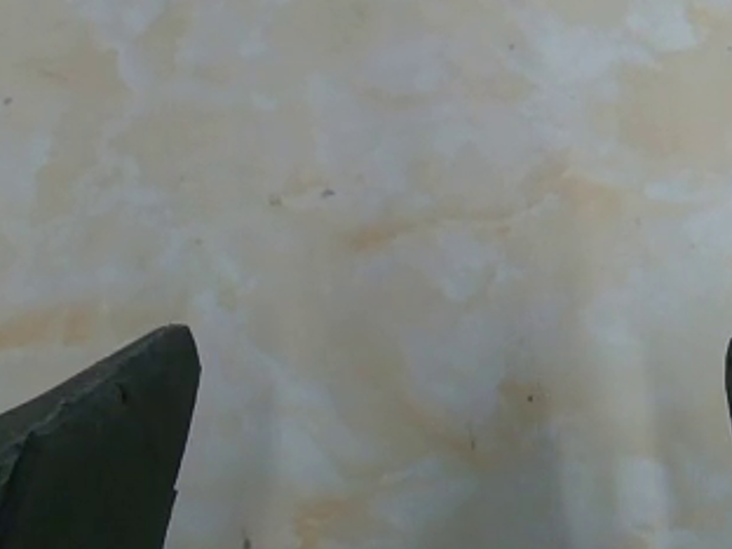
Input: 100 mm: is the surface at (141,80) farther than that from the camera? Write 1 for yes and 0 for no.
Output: 1
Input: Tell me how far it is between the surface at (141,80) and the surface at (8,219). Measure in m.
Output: 0.054 m
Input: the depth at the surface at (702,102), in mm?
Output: 238 mm
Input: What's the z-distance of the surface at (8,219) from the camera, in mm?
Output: 261 mm
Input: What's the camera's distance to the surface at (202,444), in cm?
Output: 22.5 cm
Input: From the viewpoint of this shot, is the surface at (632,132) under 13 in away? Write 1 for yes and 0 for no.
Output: 1
